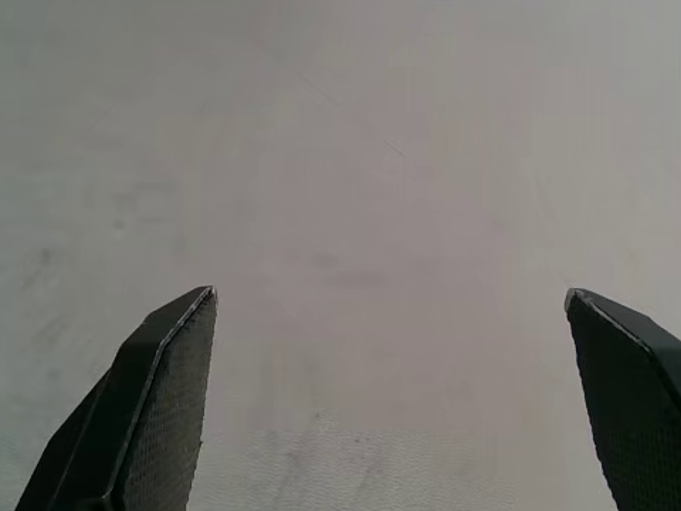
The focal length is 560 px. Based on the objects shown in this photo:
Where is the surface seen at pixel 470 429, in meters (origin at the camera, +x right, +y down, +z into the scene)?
(0.041, 0.054, 0.180)

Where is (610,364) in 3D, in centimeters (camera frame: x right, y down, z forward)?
(4.2, 1.7, 8.9)

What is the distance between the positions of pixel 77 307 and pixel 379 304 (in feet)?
0.32

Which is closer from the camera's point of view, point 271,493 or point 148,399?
point 148,399

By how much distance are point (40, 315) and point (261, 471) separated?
82 mm

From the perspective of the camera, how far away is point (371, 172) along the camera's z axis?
0.759ft

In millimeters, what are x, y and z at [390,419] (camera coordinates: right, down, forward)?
(15, 50, 176)

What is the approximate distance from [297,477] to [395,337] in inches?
2.17

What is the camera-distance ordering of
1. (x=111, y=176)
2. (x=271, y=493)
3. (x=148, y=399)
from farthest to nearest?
(x=111, y=176) > (x=271, y=493) > (x=148, y=399)

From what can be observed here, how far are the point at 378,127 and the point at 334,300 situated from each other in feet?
0.30

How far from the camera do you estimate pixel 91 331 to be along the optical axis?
17.0cm

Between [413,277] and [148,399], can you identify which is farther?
[413,277]

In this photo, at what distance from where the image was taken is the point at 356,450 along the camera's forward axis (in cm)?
17.0

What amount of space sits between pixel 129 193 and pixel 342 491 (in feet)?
0.41

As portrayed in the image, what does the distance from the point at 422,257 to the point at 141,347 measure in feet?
0.48

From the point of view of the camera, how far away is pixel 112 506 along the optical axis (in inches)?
2.48

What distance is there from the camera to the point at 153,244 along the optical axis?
19.1 centimetres

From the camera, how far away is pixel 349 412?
0.17m

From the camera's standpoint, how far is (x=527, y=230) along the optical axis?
229mm

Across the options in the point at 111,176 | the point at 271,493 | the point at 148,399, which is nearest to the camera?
the point at 148,399

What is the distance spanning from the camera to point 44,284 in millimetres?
174

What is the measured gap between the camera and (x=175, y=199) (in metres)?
0.20
